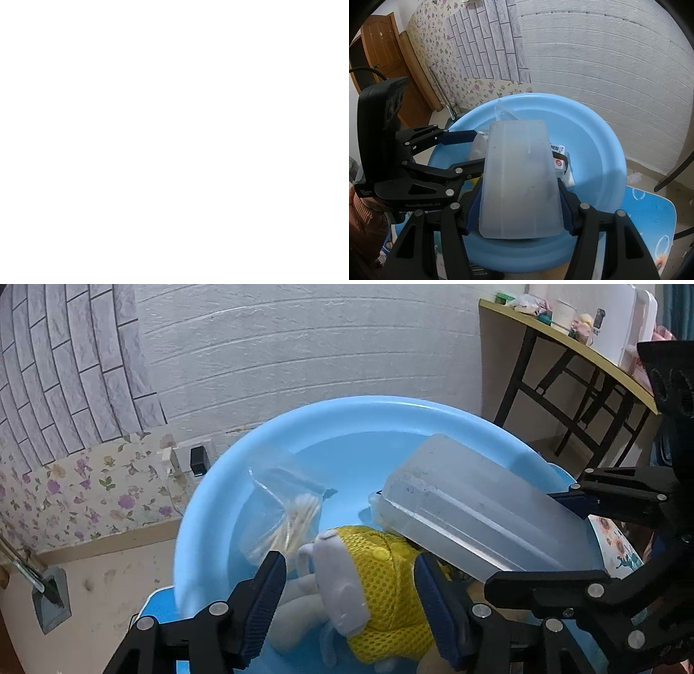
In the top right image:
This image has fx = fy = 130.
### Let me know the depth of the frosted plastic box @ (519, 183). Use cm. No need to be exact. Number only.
10

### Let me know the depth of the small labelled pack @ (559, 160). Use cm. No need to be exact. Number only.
15

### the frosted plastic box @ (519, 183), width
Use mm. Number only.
57

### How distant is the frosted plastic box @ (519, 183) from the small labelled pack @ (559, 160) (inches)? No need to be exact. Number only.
3

